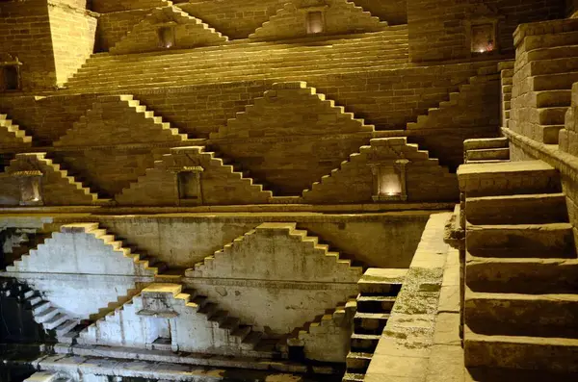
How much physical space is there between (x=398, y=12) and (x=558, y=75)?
10790 mm

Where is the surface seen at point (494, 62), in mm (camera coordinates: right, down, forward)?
(4699, -2950, 11383)

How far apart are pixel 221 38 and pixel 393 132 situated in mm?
7531

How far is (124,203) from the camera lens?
13.0 m

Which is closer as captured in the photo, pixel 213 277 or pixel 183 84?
pixel 213 277

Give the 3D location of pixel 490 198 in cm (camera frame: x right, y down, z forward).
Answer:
(169, 6, 417)

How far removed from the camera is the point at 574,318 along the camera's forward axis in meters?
3.41

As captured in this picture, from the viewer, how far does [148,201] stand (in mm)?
12844

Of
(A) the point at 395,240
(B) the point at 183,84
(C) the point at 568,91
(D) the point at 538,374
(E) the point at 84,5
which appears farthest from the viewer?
(E) the point at 84,5

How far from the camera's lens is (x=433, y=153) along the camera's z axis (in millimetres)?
11828

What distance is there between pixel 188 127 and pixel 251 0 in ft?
18.9

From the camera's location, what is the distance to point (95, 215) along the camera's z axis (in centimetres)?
1293

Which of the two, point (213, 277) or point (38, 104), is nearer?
point (213, 277)

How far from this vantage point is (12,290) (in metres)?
13.1

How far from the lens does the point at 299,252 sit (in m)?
10.9

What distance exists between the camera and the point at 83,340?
12367mm

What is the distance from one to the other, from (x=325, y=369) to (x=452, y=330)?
21.8 ft

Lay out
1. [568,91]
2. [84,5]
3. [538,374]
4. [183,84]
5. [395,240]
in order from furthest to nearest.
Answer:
1. [84,5]
2. [183,84]
3. [395,240]
4. [568,91]
5. [538,374]

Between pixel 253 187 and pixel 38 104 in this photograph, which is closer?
pixel 253 187

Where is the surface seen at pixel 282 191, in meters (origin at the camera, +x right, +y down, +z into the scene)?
(-0.16, 0.02, 12.86)

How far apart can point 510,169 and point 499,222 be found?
540 millimetres

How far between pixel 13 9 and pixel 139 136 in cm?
672

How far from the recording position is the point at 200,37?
16.5 metres
